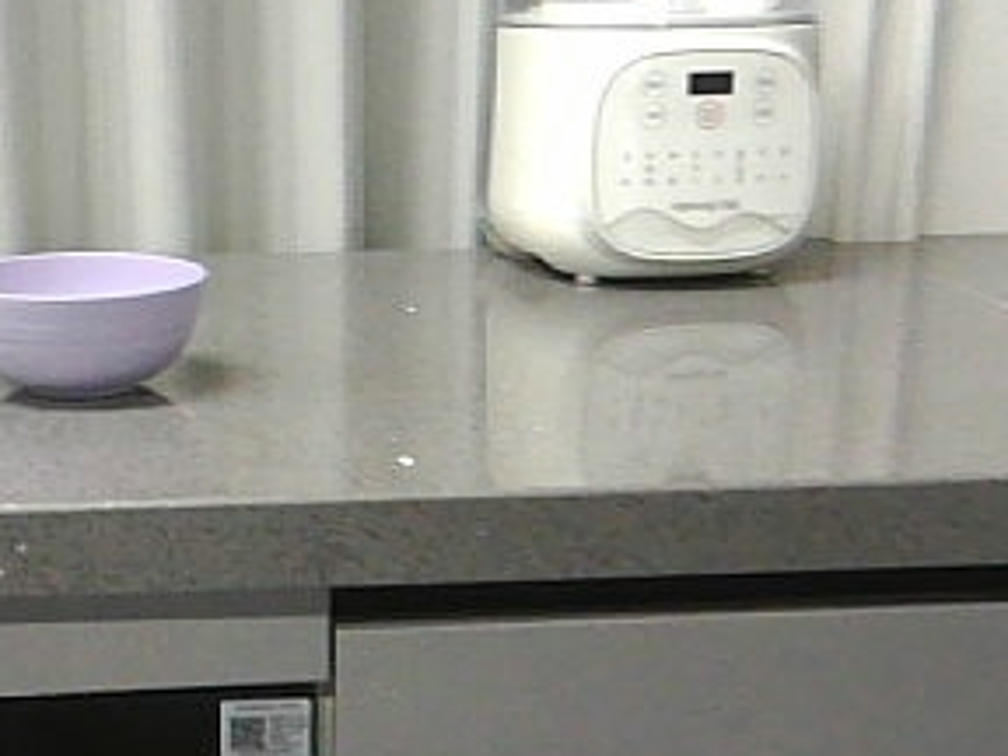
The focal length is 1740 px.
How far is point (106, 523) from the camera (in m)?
0.691
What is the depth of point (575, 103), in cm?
109.5
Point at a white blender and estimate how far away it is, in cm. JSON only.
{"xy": [652, 131], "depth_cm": 108.3}
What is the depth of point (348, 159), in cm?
129.7
